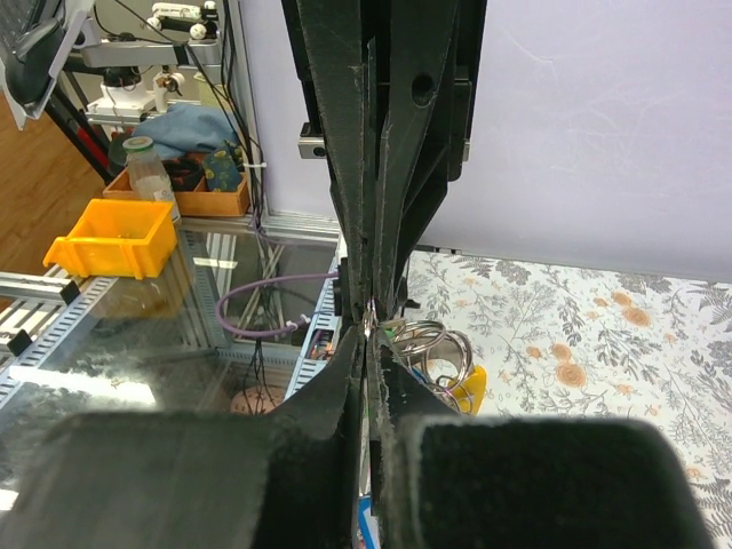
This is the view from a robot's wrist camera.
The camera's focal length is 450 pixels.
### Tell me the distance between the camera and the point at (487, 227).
83 cm

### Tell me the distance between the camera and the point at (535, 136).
72 cm

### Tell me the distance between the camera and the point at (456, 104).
18 cm

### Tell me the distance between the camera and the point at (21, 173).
183 cm

